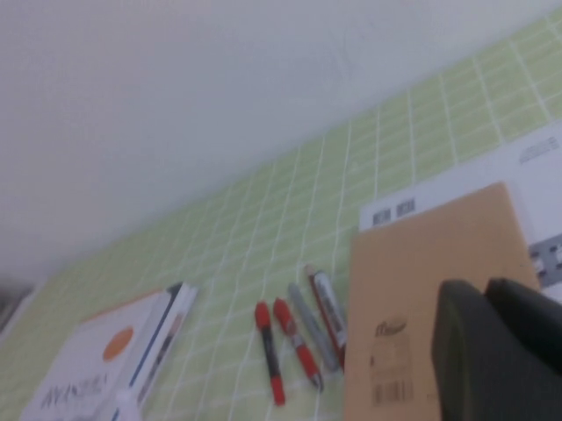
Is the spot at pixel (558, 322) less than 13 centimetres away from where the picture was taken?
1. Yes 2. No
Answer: 1
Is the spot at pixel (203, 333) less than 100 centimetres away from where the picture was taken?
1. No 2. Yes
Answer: 2
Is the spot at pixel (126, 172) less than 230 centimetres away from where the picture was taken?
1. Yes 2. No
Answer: 1
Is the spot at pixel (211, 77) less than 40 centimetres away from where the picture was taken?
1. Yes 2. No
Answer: 2
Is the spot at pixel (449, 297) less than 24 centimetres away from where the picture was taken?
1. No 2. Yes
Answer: 2
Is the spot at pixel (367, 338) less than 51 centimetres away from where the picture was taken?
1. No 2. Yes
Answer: 2
